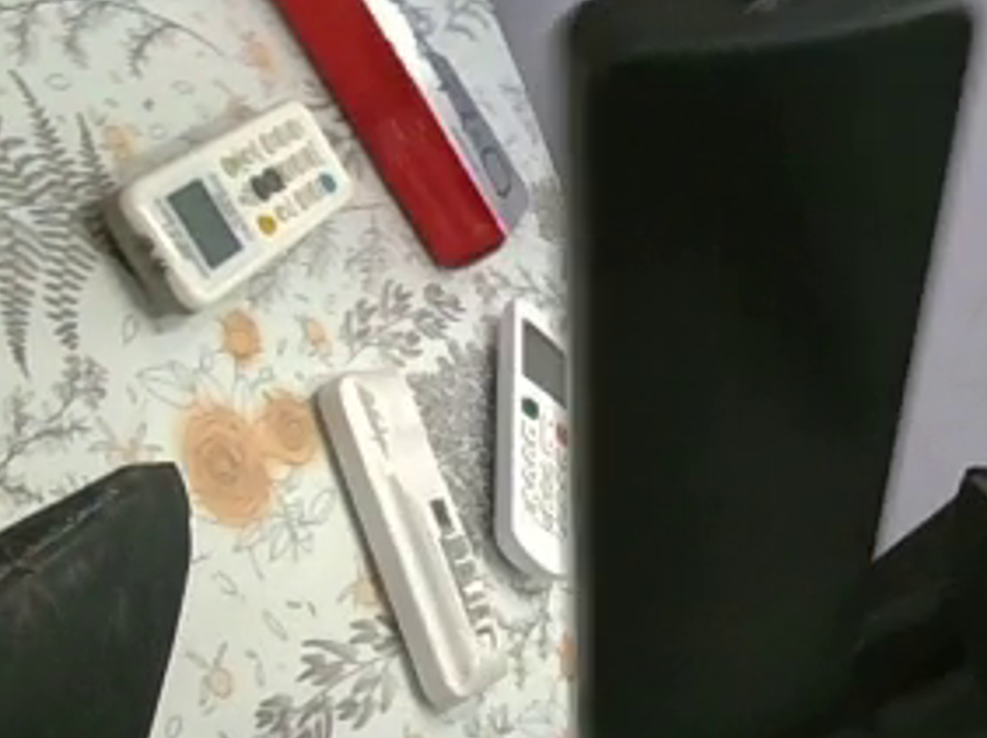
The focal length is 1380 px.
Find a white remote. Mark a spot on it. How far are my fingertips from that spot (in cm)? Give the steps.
Where the fingertips would meet: pixel (569, 500), depth: about 14.9 cm
White remote: pixel (411, 522), depth: about 52.8 cm
Forward = object depth - fingertip depth = 52.8 - 14.9 = 37.9 cm
Right of the fingertips: about -6.4 cm
Down from the fingertips: about 5.4 cm
Total distance = sqrt(forward^2 + right^2 + down^2) = sqrt(37.9^2 + (-6.4)^2 + 5.4^2) = 38.8 cm
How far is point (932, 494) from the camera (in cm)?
79.7
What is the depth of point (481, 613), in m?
0.533
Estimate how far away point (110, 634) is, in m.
0.126
